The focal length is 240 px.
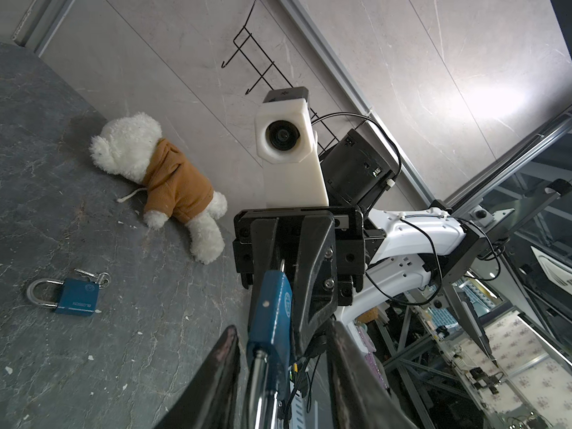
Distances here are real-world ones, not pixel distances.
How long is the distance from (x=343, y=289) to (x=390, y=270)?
0.971 feet

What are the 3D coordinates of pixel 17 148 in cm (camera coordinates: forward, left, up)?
(34.1, 38.9, 9.0)

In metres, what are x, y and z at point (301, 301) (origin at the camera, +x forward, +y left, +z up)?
(0.126, -0.008, -0.042)

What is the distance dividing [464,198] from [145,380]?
2.720 ft

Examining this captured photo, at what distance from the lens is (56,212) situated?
328 millimetres

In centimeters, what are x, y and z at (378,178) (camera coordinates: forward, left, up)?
(23.8, -9.2, 3.4)

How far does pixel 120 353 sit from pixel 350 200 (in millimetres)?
313

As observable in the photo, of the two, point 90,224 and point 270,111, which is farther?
point 90,224

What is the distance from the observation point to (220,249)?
0.51 m

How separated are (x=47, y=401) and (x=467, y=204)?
90.2 cm

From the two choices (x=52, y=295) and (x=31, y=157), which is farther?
(x=31, y=157)

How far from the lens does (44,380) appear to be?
0.746 feet

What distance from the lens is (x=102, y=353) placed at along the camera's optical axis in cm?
27.5

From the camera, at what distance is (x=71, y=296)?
10.71 inches

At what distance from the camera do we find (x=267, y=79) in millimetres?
584

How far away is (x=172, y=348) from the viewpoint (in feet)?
1.13

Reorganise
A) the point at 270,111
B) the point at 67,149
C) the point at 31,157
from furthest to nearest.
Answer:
the point at 67,149
the point at 31,157
the point at 270,111

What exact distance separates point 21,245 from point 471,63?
91.7 centimetres

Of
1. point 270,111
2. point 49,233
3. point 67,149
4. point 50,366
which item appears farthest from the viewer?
point 67,149

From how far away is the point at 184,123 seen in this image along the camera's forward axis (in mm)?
620

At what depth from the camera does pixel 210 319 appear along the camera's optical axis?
429mm

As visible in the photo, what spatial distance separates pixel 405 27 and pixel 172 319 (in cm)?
74.9

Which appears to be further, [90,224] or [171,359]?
[90,224]
